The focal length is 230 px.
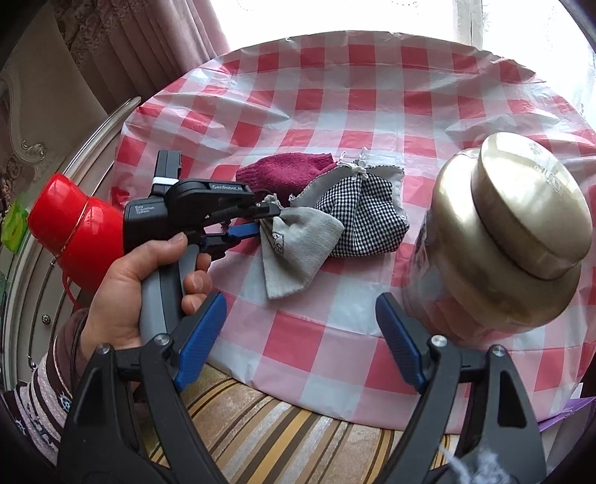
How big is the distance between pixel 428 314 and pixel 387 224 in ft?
0.334

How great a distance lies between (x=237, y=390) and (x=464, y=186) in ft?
0.883

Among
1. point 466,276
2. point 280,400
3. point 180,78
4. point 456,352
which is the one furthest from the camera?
point 180,78

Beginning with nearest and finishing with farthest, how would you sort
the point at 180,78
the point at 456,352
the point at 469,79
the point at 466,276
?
the point at 456,352 → the point at 466,276 → the point at 469,79 → the point at 180,78

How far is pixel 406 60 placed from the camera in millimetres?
332

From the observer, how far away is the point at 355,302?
0.228 m

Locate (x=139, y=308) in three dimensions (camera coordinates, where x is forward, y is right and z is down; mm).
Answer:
(123, -112, 52)

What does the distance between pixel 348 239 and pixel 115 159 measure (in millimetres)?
467

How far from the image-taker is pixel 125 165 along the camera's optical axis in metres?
0.343

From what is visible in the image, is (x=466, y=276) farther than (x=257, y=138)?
No

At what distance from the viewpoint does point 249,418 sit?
159mm

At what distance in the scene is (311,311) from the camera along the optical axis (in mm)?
234

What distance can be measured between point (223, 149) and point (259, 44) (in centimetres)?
31.4

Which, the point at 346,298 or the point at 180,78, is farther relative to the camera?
the point at 180,78

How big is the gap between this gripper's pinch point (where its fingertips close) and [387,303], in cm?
4.9

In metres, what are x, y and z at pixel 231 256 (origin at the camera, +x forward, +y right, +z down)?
(0.296, -0.093, 0.031)

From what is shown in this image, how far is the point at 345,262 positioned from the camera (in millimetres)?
254

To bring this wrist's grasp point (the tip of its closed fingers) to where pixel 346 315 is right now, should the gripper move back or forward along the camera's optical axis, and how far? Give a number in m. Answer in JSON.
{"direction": "forward", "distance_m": 0.094}

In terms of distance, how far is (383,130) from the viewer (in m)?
0.367

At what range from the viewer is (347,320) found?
0.220 metres

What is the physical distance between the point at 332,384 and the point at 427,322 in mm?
109

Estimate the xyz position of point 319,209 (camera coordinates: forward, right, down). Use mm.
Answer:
(250, 21, -26)

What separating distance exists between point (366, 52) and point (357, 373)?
54.8 centimetres

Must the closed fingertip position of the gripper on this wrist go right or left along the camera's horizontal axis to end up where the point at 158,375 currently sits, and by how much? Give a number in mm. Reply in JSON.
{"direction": "left", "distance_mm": 46}

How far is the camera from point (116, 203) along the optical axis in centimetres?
35.9

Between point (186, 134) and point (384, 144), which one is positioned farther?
point (186, 134)

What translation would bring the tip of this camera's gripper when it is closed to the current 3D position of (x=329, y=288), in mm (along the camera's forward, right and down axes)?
(114, 30, 24)
